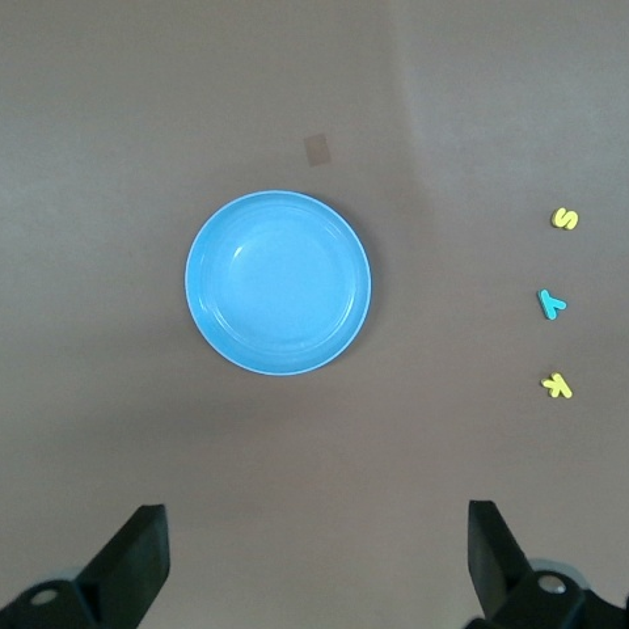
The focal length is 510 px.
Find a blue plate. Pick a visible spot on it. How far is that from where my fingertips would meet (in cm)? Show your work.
Where the fingertips would meet: at (320, 512), depth ≈ 16.4 cm
Blue plate: at (277, 267), depth ≈ 55.6 cm
Forward = object depth − fingertip depth = 55.6 − 16.4 = 39.2 cm
Right of the fingertips ≈ -7.2 cm
Down from the fingertips ≈ -11.9 cm
Distance = √(forward² + right² + down²) = √(39.2² + (-7.2)² + (-11.9)²) = 41.6 cm
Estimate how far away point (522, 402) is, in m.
0.589
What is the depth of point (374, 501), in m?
0.615
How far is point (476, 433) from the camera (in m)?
0.597
